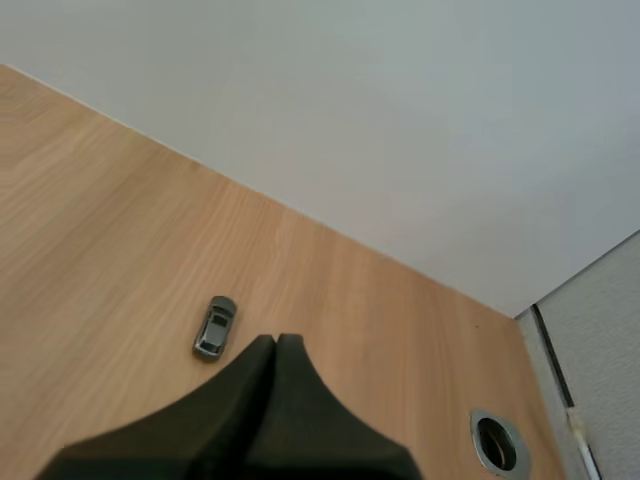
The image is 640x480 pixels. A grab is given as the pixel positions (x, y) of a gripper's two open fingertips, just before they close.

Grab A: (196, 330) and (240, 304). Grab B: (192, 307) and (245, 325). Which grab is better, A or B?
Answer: B

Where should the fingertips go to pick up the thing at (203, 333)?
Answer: [[190, 319], [238, 337]]

